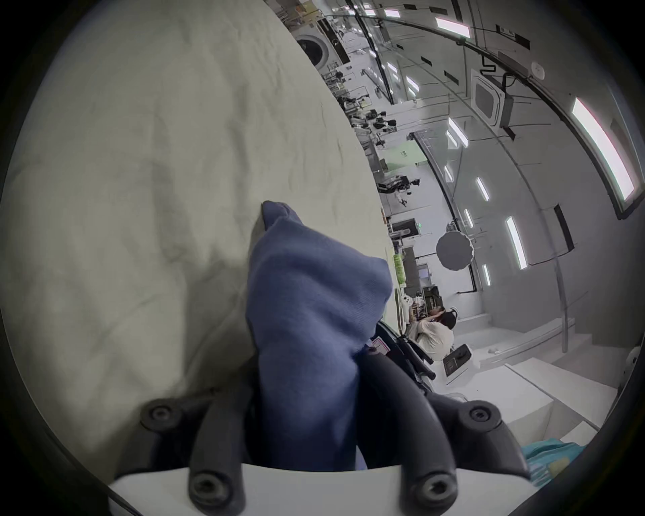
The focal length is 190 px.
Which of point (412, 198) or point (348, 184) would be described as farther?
point (412, 198)

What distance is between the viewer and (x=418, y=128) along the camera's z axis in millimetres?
5758

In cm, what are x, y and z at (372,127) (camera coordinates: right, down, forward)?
(133.3, -351.0, 421.4)

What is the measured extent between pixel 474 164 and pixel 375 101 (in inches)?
209.03

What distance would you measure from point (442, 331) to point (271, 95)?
2.342 m

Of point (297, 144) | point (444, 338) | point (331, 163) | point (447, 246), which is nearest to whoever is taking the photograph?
point (297, 144)

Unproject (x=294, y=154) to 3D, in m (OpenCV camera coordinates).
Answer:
(-0.030, -0.109, 0.180)

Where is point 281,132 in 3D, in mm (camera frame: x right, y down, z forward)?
(-42, -128, 163)

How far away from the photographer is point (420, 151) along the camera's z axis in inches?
187.17

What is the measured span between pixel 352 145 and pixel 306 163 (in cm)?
58.1

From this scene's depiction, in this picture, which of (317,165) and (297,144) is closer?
(297,144)

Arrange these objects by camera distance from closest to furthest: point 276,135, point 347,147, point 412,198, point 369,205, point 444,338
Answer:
1. point 276,135
2. point 347,147
3. point 369,205
4. point 444,338
5. point 412,198

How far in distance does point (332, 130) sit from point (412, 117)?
25.643 feet

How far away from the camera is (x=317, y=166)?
0.234 m

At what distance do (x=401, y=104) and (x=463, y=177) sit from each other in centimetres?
513.1

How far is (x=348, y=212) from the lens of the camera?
1.058 feet

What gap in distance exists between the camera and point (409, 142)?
503.4 centimetres

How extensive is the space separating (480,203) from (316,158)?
10.067 m

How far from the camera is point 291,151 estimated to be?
0.575 ft

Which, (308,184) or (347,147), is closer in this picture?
(308,184)

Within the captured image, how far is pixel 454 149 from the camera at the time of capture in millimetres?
7327

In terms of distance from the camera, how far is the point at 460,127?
17.866 feet

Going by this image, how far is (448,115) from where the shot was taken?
16.201 ft
